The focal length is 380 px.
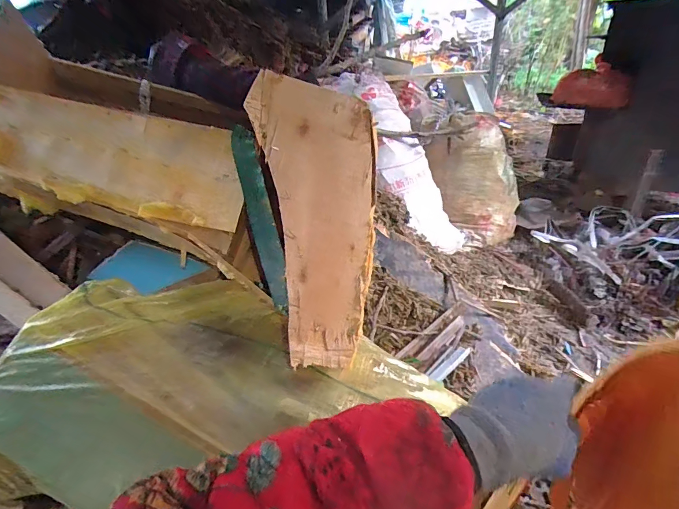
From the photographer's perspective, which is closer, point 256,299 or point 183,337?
point 183,337

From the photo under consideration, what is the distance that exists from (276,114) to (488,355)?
0.81 meters

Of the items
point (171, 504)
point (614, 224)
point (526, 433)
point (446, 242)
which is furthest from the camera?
point (614, 224)

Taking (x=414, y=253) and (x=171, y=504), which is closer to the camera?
(x=171, y=504)

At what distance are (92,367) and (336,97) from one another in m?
0.71

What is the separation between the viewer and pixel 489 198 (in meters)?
1.53

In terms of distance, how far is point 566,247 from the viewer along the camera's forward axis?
1407 mm

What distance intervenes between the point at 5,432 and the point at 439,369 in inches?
33.27

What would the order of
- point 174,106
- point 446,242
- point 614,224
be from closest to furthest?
point 174,106 → point 446,242 → point 614,224

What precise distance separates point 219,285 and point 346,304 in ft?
1.14

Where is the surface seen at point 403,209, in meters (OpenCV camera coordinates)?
(0.214, -0.149, 1.261)

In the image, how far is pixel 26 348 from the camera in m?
0.64

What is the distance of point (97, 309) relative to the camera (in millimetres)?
687

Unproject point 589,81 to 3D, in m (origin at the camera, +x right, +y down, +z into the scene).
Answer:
(1.047, -0.726, 1.588)

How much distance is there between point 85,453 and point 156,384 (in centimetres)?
15.6

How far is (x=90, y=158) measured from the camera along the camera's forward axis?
78.1 cm

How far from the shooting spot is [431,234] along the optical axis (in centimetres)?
133.4

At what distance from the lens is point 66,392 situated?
627 millimetres

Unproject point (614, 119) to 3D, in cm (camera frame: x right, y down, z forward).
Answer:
(113.9, -56.1, 157.2)

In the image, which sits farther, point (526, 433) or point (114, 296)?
point (114, 296)

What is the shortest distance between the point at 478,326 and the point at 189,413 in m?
0.76

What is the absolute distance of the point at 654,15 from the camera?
1.33 meters

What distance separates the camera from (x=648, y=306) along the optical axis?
4.078ft
